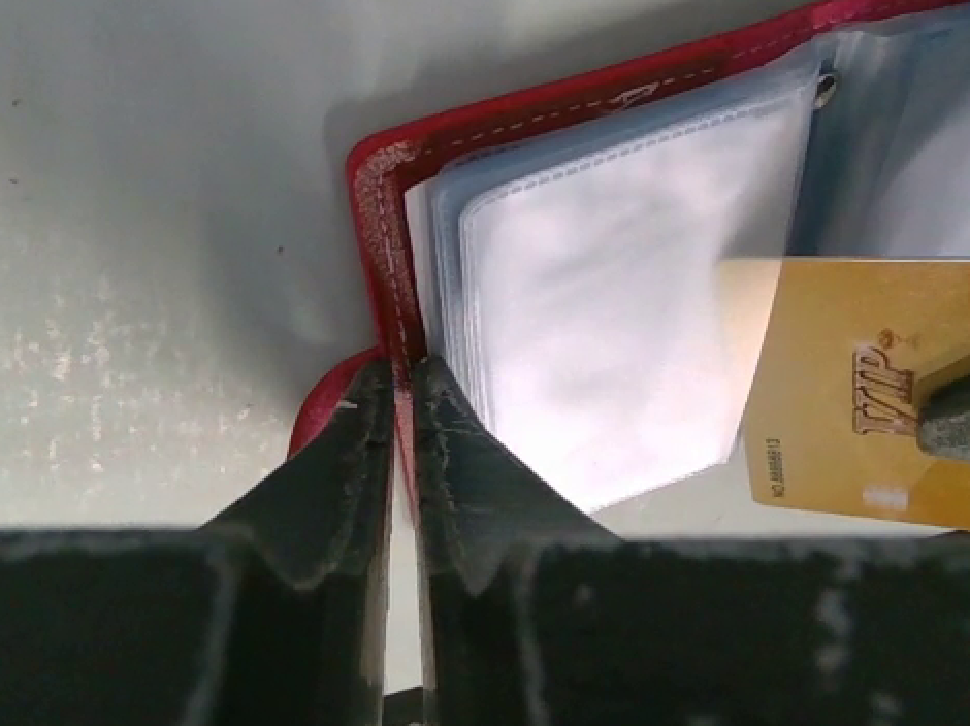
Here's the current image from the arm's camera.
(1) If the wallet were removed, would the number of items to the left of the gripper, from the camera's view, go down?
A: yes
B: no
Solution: B
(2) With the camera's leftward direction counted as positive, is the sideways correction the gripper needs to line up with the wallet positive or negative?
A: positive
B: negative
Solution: B
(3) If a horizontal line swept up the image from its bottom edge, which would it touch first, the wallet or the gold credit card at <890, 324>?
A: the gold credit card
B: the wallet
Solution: A
